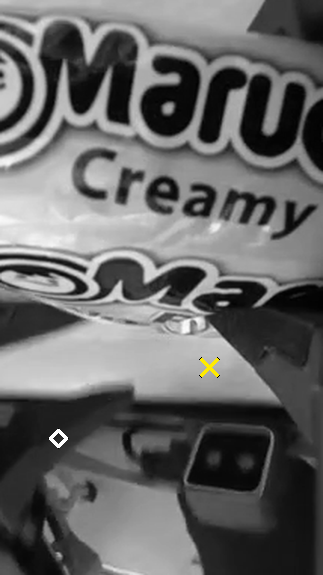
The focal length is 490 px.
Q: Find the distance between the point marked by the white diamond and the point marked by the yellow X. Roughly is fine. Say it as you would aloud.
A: four inches
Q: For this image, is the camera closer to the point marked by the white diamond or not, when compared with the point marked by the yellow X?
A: yes
